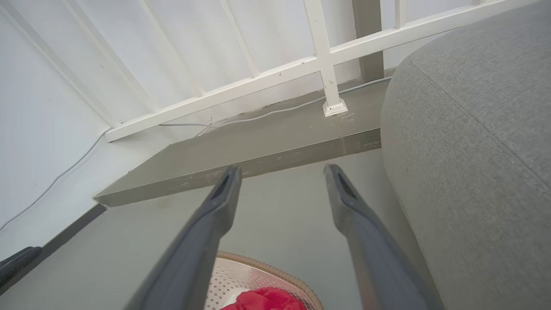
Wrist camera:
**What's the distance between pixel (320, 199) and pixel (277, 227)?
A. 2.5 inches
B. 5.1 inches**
B.

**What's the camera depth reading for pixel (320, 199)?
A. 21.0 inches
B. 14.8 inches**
A.

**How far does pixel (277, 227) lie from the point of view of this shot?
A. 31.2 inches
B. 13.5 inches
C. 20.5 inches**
C.

